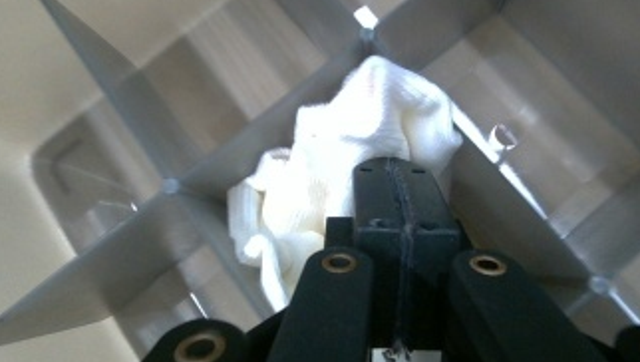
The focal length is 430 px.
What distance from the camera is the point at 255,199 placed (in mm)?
119

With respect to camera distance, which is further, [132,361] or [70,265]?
[132,361]

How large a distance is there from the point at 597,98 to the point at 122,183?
168mm

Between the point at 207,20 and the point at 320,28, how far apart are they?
56mm

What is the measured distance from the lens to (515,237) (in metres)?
0.112

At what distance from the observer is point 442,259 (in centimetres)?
7.1

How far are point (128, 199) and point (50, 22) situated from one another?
0.062m

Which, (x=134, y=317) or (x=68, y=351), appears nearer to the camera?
(x=68, y=351)

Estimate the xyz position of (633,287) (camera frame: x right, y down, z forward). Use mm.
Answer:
(97, 33, 129)

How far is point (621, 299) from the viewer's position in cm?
12.8

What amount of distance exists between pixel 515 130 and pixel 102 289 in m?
0.136

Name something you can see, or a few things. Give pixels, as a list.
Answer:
- white cloth (342, 162)

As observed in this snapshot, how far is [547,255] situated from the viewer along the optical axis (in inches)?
3.94

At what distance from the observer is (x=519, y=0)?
137 mm

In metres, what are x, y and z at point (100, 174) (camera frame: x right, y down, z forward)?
(-0.079, -0.003, 0.161)

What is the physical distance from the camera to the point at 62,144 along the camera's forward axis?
0.164m

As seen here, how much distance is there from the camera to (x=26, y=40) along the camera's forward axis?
132 mm

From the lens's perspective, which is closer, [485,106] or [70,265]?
[70,265]
